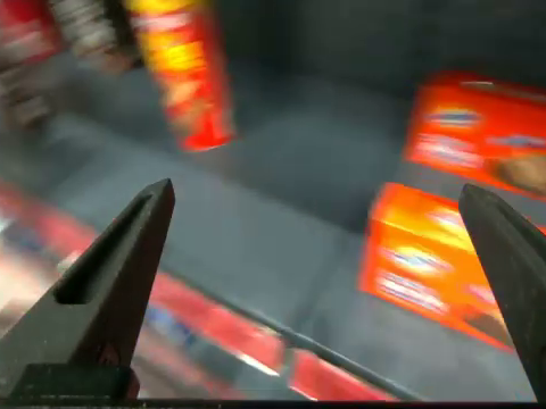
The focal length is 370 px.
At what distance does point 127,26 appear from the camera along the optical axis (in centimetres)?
58.7

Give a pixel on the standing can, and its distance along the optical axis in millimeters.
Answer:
(183, 74), 396 millimeters

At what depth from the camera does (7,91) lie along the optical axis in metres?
0.49

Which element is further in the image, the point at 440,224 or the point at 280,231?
the point at 280,231

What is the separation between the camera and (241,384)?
0.994 feet

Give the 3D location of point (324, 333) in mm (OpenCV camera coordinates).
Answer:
(43, 107, 311)

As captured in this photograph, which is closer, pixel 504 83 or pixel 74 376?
pixel 74 376

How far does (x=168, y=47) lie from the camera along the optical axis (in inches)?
14.66

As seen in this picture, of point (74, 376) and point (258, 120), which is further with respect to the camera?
point (258, 120)

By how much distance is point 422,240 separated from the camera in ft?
0.82

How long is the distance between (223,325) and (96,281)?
26.1 centimetres

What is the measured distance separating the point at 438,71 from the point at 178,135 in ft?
1.06

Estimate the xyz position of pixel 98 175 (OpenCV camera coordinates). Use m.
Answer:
(-0.209, -0.035, 0.465)

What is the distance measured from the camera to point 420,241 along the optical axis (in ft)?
0.83

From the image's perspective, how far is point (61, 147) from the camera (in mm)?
509

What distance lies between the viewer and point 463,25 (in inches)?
14.20

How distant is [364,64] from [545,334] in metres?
0.42
